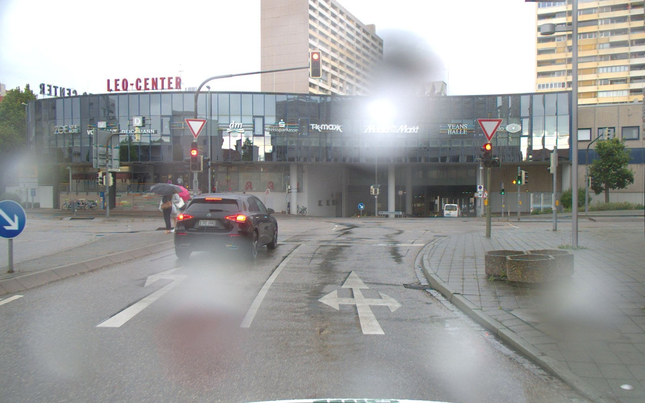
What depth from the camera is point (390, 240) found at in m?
17.3

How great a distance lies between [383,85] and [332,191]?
14.4 meters

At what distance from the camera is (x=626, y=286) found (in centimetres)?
824

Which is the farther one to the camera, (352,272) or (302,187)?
(302,187)

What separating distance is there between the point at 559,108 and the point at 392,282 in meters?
53.3

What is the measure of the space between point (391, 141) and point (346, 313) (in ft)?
175

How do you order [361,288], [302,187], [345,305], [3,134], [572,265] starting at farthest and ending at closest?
[3,134], [302,187], [572,265], [361,288], [345,305]

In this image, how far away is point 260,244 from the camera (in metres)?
12.3

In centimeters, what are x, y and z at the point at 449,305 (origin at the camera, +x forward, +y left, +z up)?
(788, -177, -149)

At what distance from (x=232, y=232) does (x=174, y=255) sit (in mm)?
2056

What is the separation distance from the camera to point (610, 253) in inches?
474

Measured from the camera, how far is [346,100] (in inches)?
2325

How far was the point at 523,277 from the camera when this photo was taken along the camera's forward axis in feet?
28.5

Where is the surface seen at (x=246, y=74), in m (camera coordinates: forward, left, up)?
(20.87, 3.13, 4.55)

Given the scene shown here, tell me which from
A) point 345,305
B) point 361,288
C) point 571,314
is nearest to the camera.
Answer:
point 571,314

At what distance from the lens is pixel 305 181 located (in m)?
63.4

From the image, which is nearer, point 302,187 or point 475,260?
point 475,260

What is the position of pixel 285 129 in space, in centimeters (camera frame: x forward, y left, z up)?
(5724, 450, 690)

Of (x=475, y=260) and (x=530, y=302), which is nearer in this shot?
(x=530, y=302)

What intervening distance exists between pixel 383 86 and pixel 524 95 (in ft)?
54.4

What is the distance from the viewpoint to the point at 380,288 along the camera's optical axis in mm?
8964

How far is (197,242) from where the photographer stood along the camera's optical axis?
11639 millimetres

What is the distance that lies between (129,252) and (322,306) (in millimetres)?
6328
